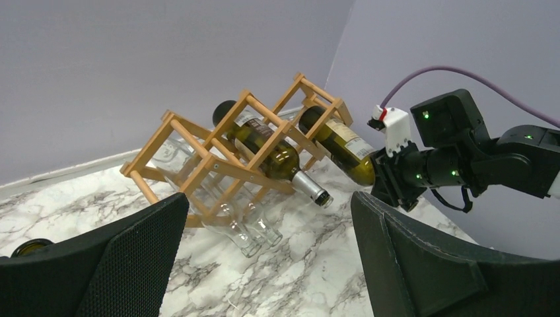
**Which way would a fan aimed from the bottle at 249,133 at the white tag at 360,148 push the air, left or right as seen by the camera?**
right

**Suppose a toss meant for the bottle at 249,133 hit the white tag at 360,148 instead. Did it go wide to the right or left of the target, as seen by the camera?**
right

